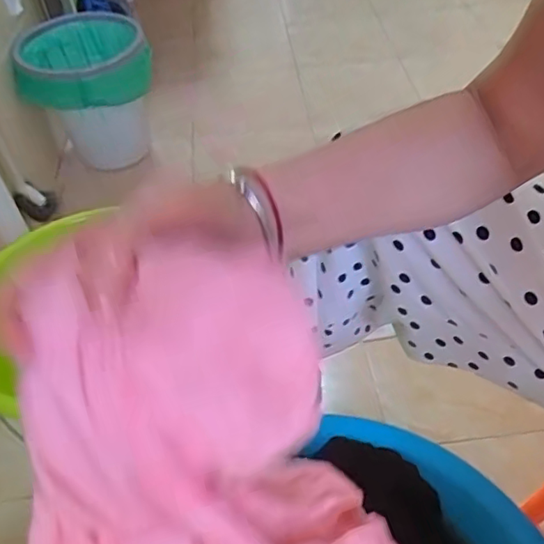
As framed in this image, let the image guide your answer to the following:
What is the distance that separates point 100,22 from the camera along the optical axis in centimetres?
123.7

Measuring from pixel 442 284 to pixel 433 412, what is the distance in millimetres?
397

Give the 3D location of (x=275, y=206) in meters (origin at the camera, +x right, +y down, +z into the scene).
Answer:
(0.002, -0.036, 0.307)

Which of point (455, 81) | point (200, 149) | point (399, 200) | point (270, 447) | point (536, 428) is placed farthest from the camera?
point (455, 81)

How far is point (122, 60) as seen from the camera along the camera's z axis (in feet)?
3.667

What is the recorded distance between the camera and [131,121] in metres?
1.246

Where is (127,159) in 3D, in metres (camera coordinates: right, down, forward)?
(-0.335, -0.259, 1.315)

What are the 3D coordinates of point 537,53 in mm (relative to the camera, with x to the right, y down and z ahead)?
(151, -124, 315)

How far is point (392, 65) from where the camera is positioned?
1707mm

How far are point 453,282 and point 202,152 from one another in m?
1.054

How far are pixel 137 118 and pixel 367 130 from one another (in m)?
0.990

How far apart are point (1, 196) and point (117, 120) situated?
0.393 m

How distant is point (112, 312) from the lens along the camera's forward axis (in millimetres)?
217

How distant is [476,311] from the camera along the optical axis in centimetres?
50.5

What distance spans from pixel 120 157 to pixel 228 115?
0.998 feet

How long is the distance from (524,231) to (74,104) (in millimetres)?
941

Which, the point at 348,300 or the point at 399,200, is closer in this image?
the point at 399,200

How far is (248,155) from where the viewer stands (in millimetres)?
1539

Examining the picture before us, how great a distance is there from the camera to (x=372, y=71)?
166.7 centimetres

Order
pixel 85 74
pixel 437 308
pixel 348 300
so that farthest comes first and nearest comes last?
pixel 85 74, pixel 348 300, pixel 437 308

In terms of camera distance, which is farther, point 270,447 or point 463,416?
point 463,416

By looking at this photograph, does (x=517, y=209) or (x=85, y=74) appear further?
(x=85, y=74)

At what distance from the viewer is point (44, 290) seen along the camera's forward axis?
0.753 ft
